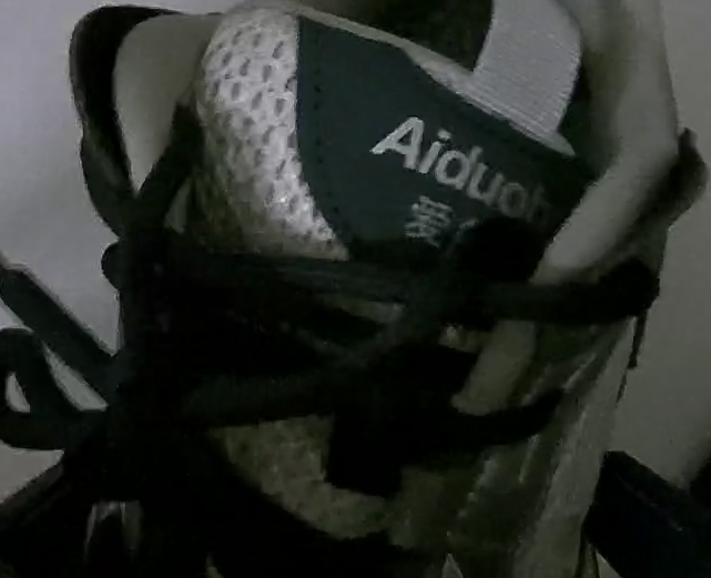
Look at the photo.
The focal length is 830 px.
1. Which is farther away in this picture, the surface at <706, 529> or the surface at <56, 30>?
surface at <56, 30>
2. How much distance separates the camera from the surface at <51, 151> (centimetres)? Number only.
27
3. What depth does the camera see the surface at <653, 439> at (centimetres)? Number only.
24
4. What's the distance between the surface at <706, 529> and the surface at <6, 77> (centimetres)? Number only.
29
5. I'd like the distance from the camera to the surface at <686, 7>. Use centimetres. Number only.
32
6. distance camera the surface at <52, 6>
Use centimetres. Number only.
31
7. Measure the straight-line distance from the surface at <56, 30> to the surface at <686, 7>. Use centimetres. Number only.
26
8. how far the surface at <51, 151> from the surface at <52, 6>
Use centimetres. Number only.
8
